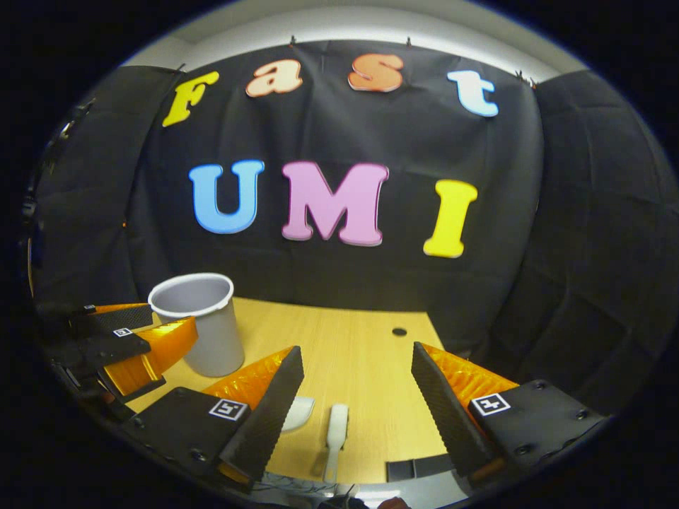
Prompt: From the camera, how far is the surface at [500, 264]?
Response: 67.1cm.

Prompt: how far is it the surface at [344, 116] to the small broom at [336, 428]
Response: 81.0cm.

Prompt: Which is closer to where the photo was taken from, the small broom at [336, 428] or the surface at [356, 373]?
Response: The small broom at [336, 428].

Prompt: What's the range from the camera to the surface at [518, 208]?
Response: 59.0cm.

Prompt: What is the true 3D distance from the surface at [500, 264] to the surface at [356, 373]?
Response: 65.5cm.

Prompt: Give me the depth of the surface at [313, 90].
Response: 50.6cm.

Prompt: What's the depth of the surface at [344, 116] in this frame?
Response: 54.1cm.

